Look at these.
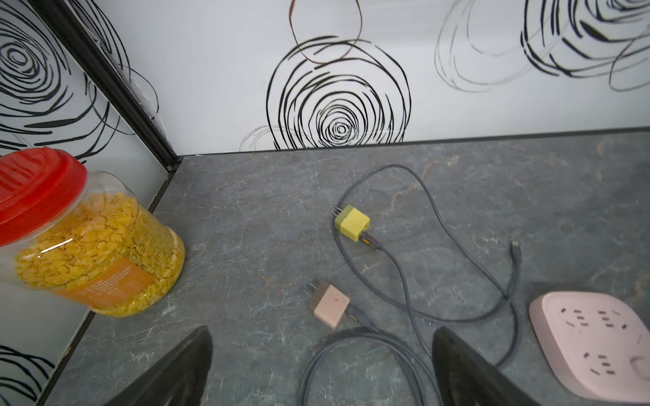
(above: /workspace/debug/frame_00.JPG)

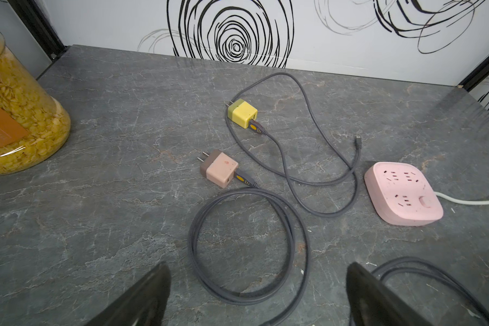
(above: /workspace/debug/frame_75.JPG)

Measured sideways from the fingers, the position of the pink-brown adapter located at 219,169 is 59mm to the left.
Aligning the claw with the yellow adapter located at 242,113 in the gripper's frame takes 30mm to the left and 13mm up.
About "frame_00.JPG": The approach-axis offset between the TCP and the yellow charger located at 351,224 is 250mm.
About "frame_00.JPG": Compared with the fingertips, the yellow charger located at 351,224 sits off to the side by 46mm to the right.
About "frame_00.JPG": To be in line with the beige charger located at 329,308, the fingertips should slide 9mm to the right.
